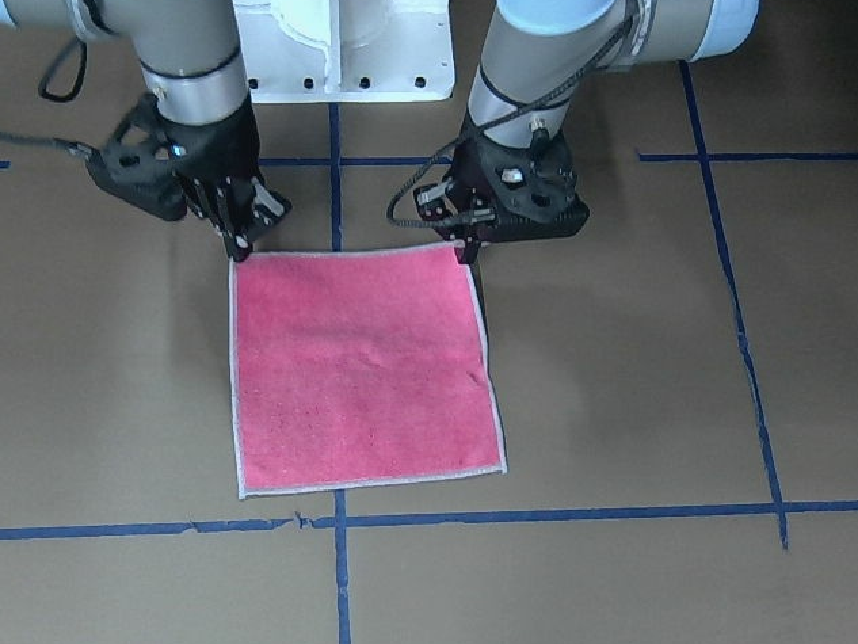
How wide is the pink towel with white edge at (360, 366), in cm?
24.5
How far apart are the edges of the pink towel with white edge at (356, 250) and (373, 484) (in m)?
0.247
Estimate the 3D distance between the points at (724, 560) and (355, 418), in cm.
35.6
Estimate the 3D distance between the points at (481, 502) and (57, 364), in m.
0.418
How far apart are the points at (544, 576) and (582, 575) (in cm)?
3.4
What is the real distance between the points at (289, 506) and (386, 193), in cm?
35.3
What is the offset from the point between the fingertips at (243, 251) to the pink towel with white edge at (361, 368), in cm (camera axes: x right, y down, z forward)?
10.8, 10.7, 2.5
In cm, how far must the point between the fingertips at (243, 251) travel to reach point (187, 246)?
10.1
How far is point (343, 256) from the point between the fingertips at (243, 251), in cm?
11.8
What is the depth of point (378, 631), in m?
0.792
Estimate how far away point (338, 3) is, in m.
0.968
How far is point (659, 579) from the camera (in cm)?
82.2
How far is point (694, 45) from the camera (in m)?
0.677
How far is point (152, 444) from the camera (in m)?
0.852
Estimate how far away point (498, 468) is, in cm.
85.6
